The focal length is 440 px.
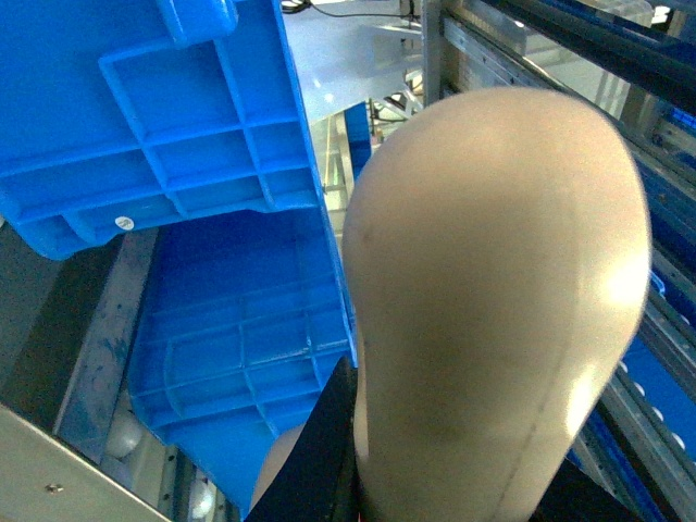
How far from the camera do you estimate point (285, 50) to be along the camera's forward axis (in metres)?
0.191

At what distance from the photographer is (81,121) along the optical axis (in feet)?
0.676

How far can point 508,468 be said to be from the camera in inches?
2.39

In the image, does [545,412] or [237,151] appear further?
[237,151]

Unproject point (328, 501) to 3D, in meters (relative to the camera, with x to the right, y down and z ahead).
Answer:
(-0.004, 0.033, 0.062)

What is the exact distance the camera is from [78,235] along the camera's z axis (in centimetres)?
22.4

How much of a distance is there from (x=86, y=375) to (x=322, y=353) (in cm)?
15.2

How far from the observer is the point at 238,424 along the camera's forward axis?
340 millimetres

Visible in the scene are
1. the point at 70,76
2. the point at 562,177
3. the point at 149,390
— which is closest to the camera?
the point at 562,177

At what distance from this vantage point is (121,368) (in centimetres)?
29.9

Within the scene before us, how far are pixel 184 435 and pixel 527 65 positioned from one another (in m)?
0.729

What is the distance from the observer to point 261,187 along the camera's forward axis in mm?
216

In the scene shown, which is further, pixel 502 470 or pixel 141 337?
pixel 141 337

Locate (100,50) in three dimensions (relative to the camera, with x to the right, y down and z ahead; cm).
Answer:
(-11.4, -9.8, 19.0)

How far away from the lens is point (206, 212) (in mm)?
231

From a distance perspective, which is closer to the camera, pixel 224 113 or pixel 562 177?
pixel 562 177

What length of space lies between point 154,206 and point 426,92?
81.8 centimetres

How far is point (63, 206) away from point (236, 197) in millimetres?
79

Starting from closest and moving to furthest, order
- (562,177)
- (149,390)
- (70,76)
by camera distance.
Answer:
(562,177) < (70,76) < (149,390)

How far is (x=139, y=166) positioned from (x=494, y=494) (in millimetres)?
207

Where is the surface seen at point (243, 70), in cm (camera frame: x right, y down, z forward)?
(-5.0, -8.6, 18.6)

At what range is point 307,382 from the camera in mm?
347
